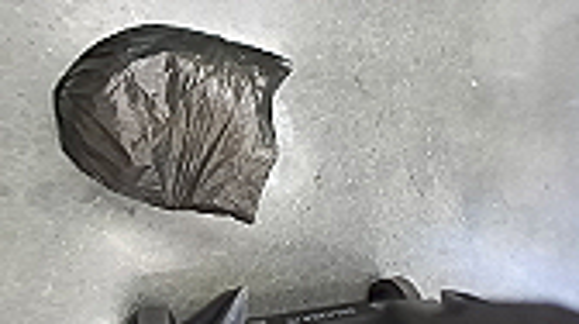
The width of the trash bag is 30.3 centimetres.
